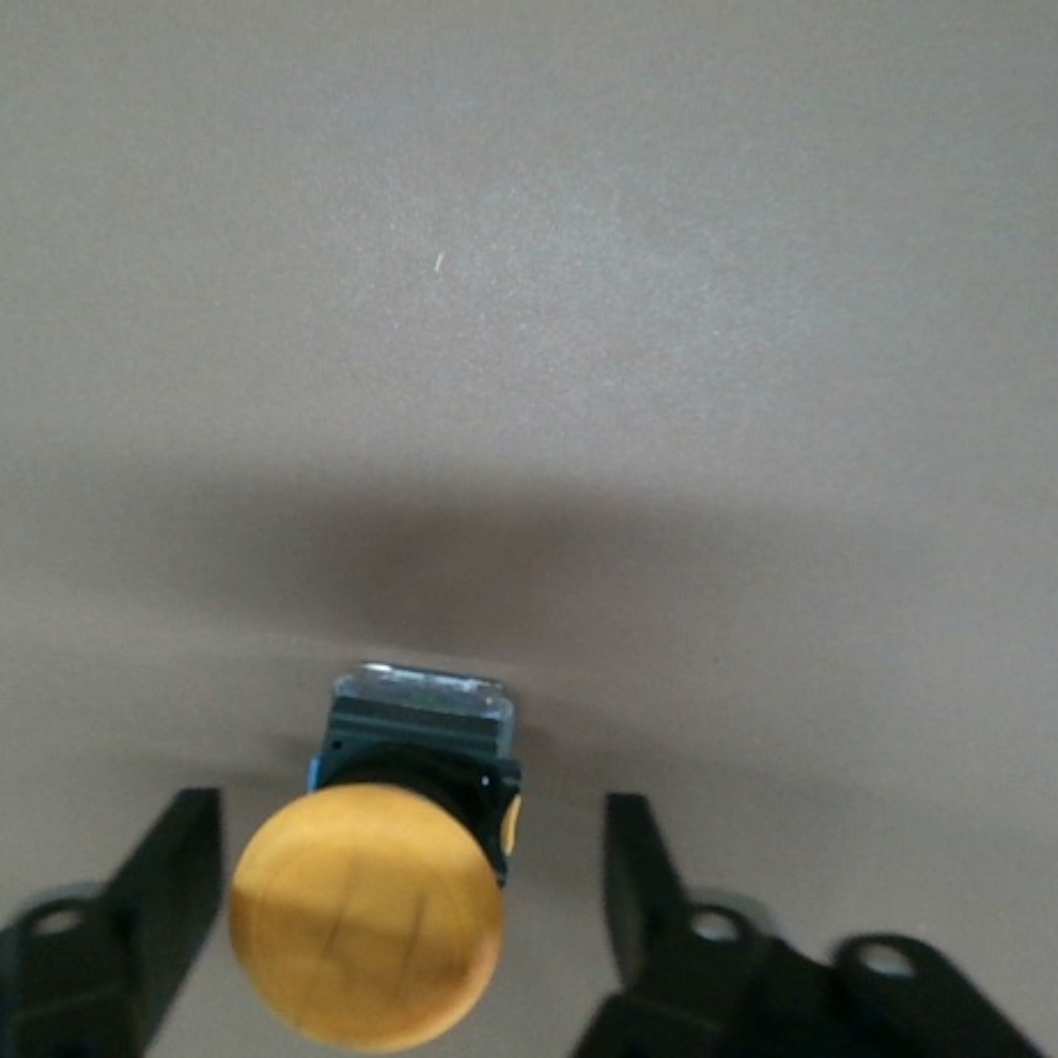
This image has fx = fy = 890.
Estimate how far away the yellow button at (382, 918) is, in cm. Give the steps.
True size: about 3.9 cm
Opposite edges: (230, 918), (501, 918)
Size in the image = 501 - 230 = 271 px
Depth = focal length * true size / size in the image = 890 * 3.9 / 271 = 12.8 cm
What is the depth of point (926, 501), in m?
0.190
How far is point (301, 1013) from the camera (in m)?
0.126
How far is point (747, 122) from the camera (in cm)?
18.2
